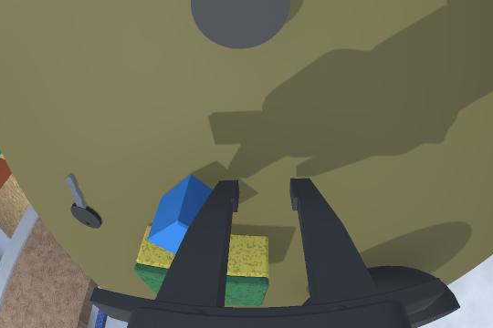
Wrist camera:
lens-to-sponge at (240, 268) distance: 0.13 m
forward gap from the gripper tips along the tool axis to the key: 0.01 m
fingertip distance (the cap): 0.07 m
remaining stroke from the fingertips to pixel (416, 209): 0.01 m
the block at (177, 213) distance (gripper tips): 0.04 m
